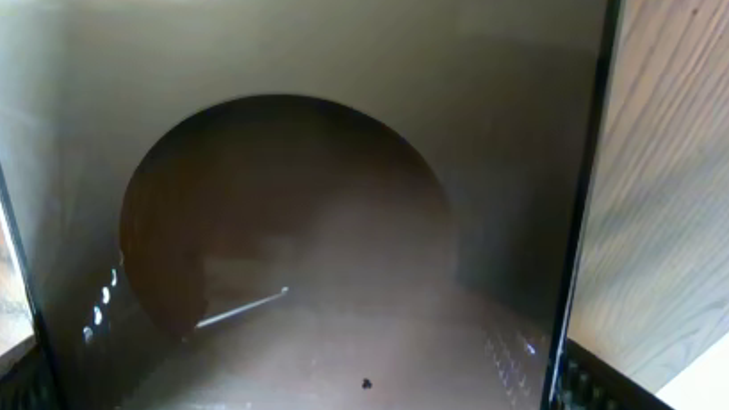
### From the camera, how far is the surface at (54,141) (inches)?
The surface at (54,141) sits about 3 in away.

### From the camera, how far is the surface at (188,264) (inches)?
The surface at (188,264) sits about 3 in away.

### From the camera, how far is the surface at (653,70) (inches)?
The surface at (653,70) sits about 9 in away.

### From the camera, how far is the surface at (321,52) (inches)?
The surface at (321,52) sits about 3 in away.

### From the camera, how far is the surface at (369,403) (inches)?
The surface at (369,403) sits about 4 in away.

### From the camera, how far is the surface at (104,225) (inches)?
The surface at (104,225) sits about 3 in away.

